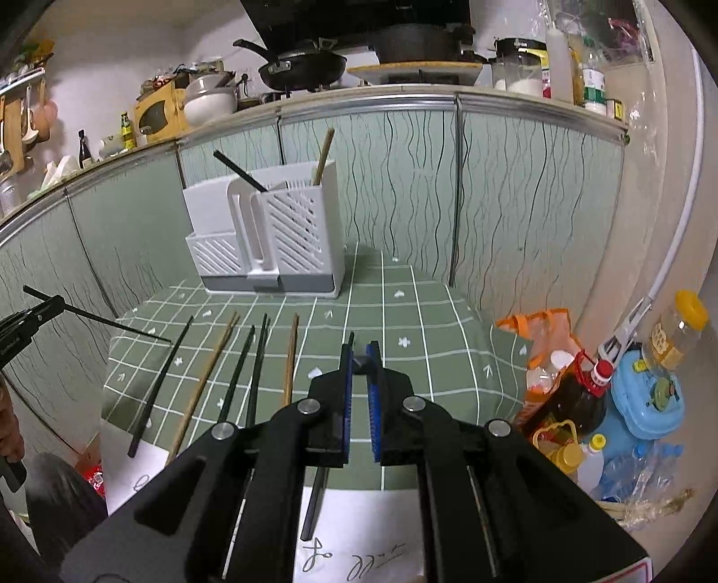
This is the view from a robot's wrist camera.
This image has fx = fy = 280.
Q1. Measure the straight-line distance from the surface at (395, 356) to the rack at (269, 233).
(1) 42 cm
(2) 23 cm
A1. 2

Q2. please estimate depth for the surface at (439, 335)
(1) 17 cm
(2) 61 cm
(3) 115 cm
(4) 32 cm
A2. 4

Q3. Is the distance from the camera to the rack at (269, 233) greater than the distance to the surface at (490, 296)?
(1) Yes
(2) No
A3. 2

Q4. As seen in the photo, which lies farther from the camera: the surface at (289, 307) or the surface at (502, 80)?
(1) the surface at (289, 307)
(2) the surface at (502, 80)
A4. 2

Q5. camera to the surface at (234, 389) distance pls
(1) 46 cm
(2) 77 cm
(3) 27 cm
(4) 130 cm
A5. 3

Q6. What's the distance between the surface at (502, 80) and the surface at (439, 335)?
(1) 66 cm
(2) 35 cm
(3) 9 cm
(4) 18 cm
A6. 1

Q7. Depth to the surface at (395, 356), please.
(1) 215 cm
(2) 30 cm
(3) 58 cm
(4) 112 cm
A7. 2

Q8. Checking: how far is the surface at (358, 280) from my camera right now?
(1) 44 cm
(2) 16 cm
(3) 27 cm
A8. 1

